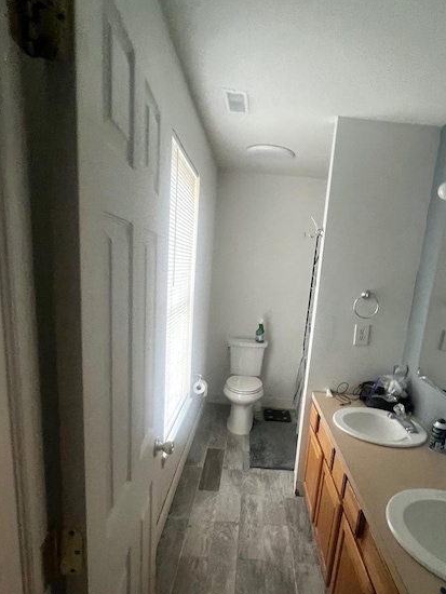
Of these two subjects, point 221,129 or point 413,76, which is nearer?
point 413,76

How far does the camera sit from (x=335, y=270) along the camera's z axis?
2119mm

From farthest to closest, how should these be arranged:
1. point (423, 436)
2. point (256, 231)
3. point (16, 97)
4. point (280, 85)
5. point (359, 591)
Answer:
point (256, 231), point (280, 85), point (423, 436), point (359, 591), point (16, 97)

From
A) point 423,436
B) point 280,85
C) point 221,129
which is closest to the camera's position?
point 423,436

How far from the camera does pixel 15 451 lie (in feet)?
1.61

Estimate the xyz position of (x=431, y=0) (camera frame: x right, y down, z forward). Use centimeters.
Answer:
(64, -88, 116)

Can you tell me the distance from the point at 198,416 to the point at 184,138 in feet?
7.47

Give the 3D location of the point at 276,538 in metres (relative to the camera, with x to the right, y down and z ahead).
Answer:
(0.32, 1.44, 1.85)

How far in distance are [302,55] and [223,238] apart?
7.07 ft

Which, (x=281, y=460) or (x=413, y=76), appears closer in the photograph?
(x=413, y=76)

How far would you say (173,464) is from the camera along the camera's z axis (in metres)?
2.14

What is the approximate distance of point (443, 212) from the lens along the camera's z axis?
190 cm

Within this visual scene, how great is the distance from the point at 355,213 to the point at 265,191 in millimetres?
1602

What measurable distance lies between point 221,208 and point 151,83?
2.47 meters

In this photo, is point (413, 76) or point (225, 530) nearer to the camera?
point (413, 76)

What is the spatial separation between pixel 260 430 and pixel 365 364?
4.84ft

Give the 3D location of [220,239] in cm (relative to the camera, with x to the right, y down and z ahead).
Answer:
(1, -53, 364)

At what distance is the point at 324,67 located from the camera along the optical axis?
5.27 ft

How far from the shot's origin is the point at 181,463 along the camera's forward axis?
2.46 meters

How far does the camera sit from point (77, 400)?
1.87 feet

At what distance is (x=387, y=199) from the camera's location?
2080 mm

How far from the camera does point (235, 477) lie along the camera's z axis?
244 cm

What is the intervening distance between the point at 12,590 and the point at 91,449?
0.70 ft
